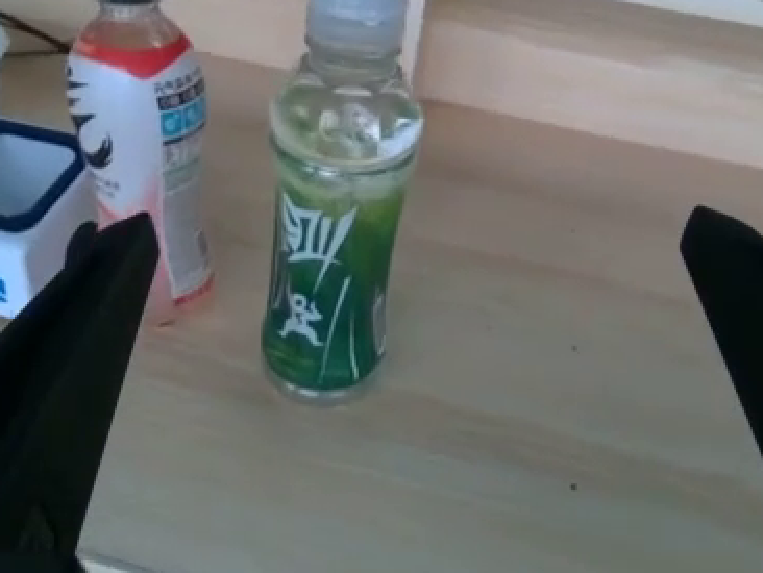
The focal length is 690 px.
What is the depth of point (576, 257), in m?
0.51
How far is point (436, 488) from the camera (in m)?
0.35
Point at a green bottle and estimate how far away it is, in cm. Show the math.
Location: (334, 198)
Endpoints: (278, 167), (411, 172)
Apparent size = sqrt((411 - 278)^2 + (172 - 167)^2) = 133 px
Real size ≈ 5.7 cm
Distance from the camera = focal length * real size / apparent size = 690 * 5.7 / 133 = 29.6 cm
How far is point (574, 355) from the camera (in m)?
0.44
